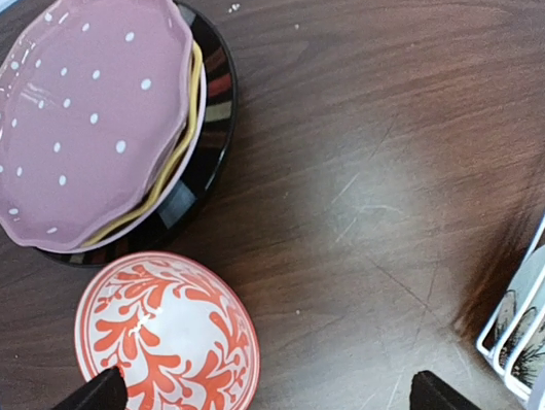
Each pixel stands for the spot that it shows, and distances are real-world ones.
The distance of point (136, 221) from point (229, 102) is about 10 centimeters.
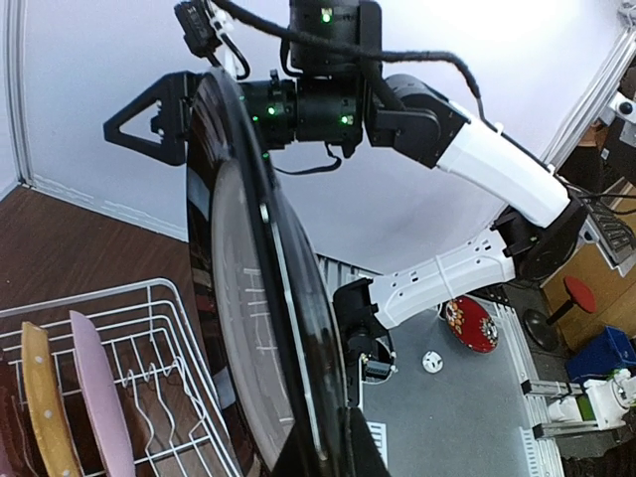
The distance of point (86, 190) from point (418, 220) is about 71 centimeters.
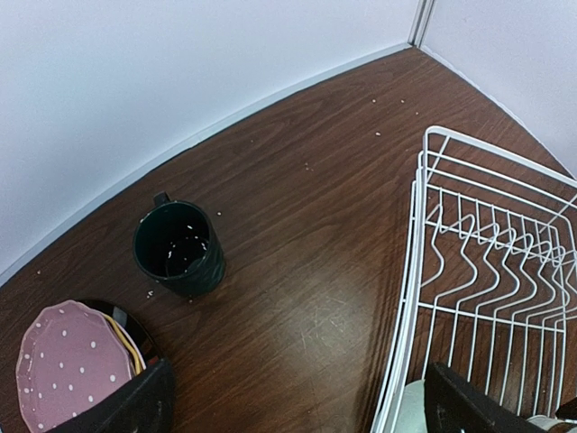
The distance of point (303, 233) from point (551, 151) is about 58 centimeters.
